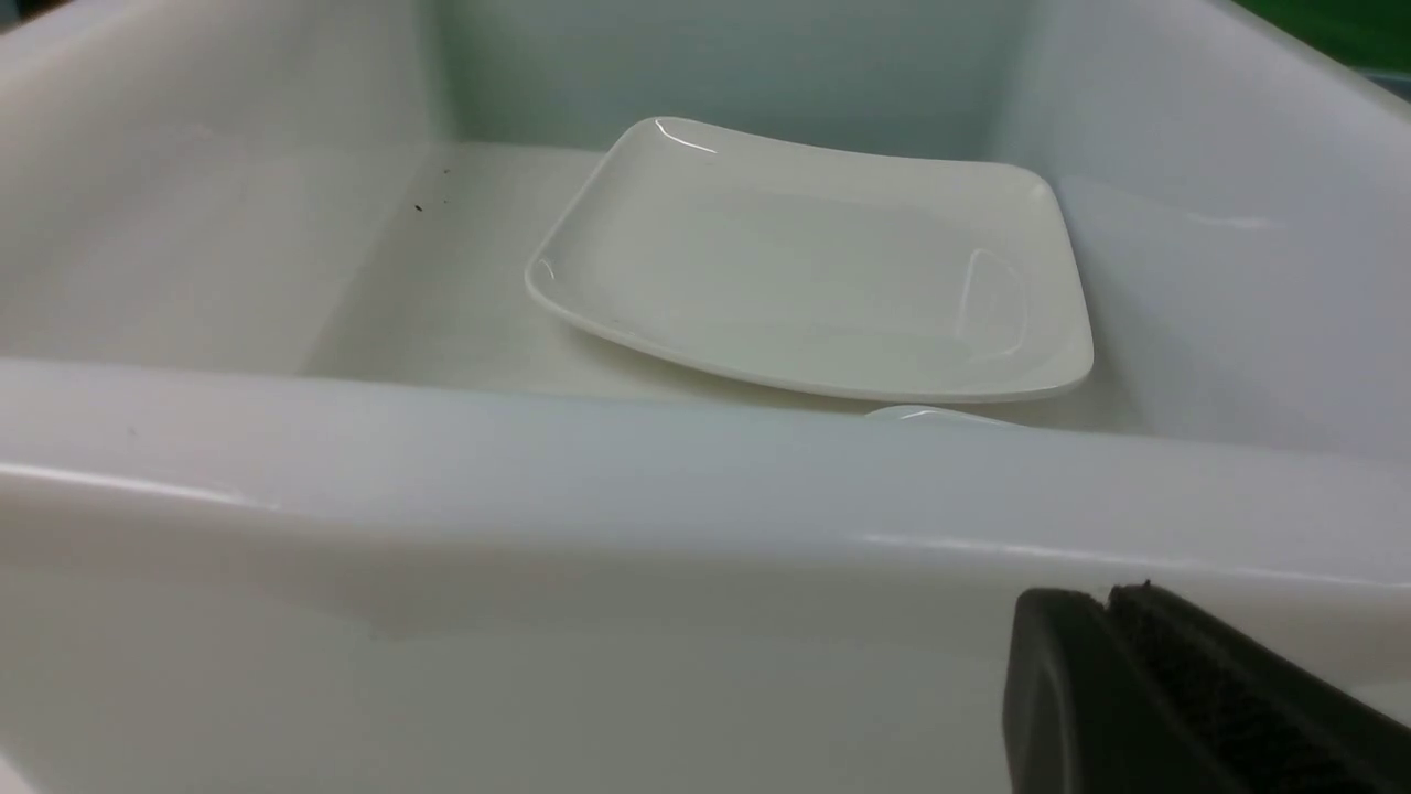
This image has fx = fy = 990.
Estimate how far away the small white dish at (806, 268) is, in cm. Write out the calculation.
Real span ~ 24.6 cm
Opposite edges: (553, 229), (1084, 303)
Apparent span = sqrt((1084 - 553)**2 + (303 - 229)**2) = 536 px
Distance from the camera = focal length * real span / apparent span = 990 * 24.6 / 536 = 45.4 cm
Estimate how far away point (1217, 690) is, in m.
0.09
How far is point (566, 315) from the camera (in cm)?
41.4
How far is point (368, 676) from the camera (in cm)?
15.2
